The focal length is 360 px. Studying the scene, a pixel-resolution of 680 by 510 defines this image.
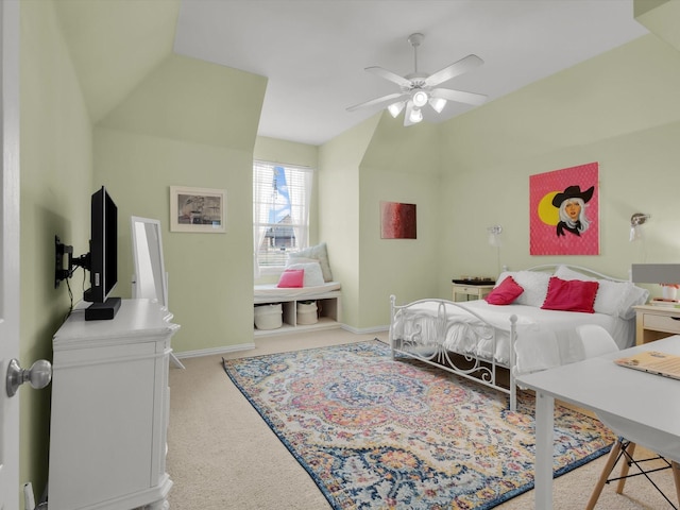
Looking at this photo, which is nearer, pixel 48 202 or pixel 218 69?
pixel 48 202

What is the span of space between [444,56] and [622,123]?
6.06ft

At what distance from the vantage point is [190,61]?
128 inches

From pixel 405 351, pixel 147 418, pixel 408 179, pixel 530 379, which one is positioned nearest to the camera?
pixel 530 379

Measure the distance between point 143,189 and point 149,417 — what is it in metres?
2.91

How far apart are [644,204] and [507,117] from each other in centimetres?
167

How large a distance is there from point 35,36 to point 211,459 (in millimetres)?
2175

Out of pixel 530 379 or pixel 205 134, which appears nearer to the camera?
pixel 530 379

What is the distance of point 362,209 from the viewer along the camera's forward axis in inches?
198

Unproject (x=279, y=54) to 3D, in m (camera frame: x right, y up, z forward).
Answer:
(-0.53, 1.78, 3.18)

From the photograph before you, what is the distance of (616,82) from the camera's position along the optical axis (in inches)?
128

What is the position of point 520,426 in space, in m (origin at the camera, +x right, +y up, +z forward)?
(1.15, -1.10, 2.30)

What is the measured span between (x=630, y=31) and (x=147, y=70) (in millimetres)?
4028

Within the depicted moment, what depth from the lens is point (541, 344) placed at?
263cm

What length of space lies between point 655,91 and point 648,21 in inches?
56.7

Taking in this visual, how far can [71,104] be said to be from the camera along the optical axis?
2.29 meters

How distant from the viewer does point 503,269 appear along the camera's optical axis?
15.2 feet

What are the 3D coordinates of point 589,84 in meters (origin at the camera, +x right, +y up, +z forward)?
(2.37, 1.62, 3.41)

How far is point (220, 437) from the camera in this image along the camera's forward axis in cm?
225

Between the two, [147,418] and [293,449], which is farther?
[293,449]

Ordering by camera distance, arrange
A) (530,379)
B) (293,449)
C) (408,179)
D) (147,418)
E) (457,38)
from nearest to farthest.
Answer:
(530,379), (147,418), (293,449), (457,38), (408,179)

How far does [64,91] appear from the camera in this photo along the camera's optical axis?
2033mm

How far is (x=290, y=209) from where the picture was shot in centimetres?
576
